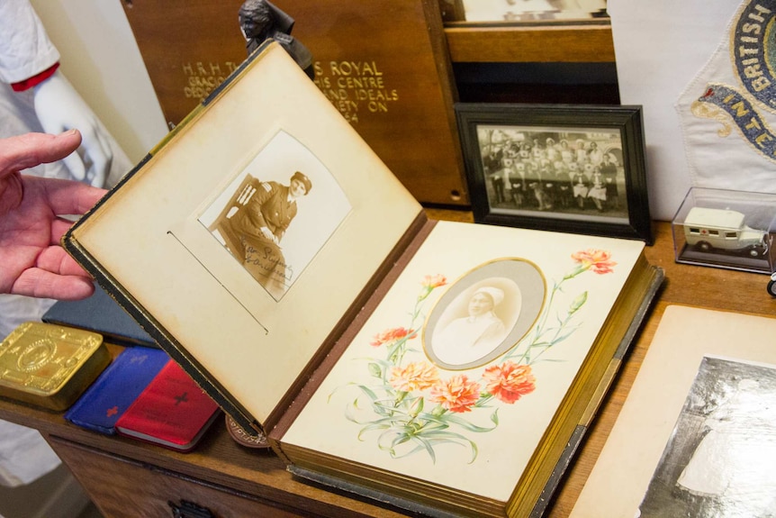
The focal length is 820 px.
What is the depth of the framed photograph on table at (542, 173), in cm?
98.5
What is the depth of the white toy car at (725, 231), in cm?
91.6
